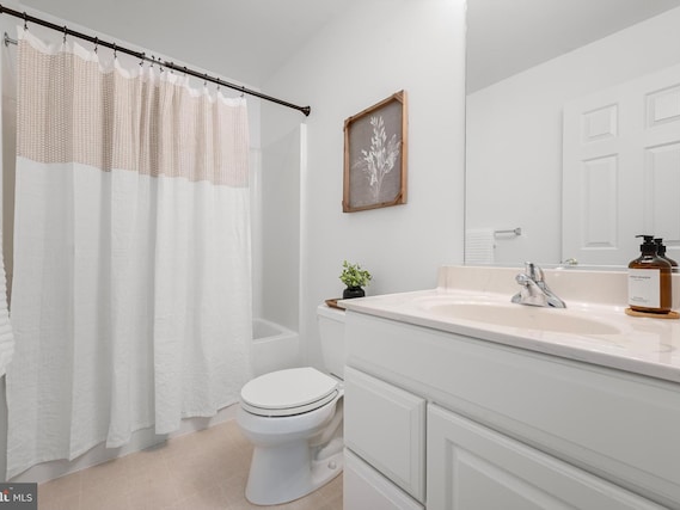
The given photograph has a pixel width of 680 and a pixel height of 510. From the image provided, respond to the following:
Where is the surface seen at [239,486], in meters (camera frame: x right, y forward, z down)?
(-0.43, 1.29, 0.98)

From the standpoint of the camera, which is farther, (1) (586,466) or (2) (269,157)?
(2) (269,157)

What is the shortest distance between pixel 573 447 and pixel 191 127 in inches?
76.1

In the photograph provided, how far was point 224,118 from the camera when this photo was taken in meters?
1.75

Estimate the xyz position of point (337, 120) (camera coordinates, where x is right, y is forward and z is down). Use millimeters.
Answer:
(-17, 1793, -794)

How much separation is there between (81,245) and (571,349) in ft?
5.76

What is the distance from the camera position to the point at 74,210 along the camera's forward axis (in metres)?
1.32

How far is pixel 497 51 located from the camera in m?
1.14

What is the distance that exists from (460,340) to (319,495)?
1.07 m

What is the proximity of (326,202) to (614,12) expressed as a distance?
4.53 feet

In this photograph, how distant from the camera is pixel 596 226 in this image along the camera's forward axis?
35.9 inches

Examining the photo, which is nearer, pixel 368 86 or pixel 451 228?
pixel 451 228

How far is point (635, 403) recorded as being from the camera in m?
0.44

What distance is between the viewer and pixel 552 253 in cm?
100

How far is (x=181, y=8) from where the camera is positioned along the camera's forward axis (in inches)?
66.6

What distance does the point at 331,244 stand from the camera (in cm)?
186

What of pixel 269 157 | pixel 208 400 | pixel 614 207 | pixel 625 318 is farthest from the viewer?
pixel 269 157

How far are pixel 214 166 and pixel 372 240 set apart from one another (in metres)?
0.98

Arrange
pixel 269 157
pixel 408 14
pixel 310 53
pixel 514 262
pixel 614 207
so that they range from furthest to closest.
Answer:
pixel 269 157, pixel 310 53, pixel 408 14, pixel 514 262, pixel 614 207

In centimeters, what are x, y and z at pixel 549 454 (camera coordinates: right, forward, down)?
(36, 53, 35)

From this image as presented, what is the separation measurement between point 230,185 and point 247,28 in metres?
1.00

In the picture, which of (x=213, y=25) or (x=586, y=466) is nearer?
(x=586, y=466)

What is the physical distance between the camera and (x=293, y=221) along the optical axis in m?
2.18
